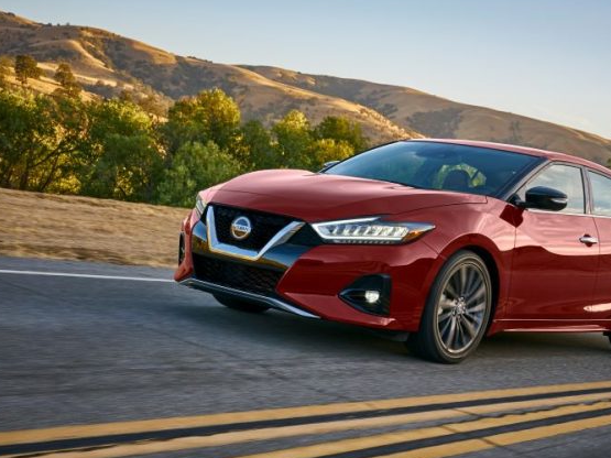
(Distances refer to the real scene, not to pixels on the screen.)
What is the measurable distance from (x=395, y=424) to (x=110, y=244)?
8.12 m

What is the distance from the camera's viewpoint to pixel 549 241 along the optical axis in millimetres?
7250

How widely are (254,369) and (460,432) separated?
1.29 metres

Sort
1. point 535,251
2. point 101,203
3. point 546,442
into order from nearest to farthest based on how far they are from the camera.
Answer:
point 546,442 < point 535,251 < point 101,203

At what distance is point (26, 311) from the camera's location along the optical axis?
6249 millimetres

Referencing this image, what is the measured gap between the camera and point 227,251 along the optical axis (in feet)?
20.7

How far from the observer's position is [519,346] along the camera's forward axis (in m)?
8.24

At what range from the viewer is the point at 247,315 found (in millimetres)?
7321

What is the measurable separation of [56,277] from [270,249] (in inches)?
109

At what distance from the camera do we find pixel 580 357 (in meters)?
8.25

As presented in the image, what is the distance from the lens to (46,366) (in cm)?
476

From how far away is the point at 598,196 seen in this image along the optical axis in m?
8.22

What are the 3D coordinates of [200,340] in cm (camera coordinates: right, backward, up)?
(-68, -598, -73)

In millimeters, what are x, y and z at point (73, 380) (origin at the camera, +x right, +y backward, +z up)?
(-1147, -4545, -748)

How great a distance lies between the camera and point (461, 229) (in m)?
6.37

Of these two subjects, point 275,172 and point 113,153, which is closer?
point 275,172

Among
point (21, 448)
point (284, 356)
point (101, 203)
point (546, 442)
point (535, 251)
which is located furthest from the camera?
point (101, 203)

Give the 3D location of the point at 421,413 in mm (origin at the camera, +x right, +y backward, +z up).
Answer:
(631, -4940, -1006)

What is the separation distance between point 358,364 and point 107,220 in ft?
30.7

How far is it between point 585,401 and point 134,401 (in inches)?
129

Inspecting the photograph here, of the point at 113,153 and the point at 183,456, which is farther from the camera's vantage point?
the point at 113,153

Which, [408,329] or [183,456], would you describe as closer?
[183,456]

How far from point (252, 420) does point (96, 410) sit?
71cm
